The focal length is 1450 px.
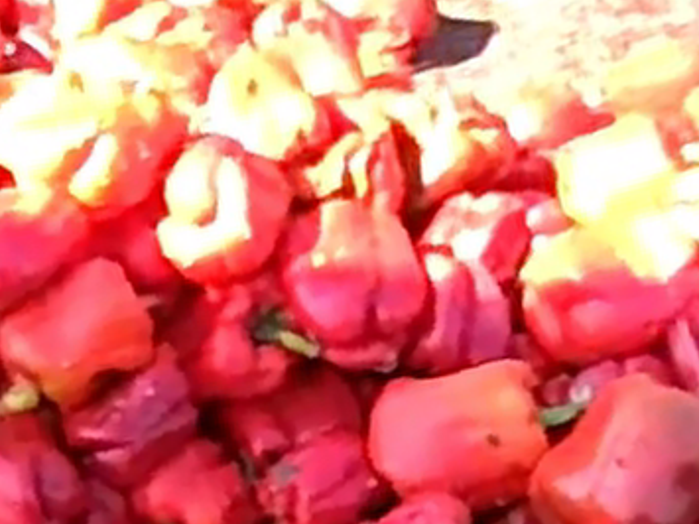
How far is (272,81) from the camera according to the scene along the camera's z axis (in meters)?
0.88

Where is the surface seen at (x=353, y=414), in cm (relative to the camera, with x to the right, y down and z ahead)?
(0.2, 9.0, 85.9)

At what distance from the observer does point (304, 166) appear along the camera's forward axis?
87.4 centimetres

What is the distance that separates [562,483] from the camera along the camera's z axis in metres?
0.78

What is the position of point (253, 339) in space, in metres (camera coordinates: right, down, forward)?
(-0.056, 0.045, 0.837)

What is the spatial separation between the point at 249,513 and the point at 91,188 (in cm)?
20.5

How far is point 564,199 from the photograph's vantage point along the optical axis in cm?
96.3

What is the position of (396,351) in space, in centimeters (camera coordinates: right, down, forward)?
(2.6, 5.2, 84.7)

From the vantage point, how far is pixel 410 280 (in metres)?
0.85

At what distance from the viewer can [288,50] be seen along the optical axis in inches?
39.19

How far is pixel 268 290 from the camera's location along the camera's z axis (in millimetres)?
845

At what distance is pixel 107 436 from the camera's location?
31.33 inches

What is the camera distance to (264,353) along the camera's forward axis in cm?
83.5

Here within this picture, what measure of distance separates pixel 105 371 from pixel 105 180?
0.342ft
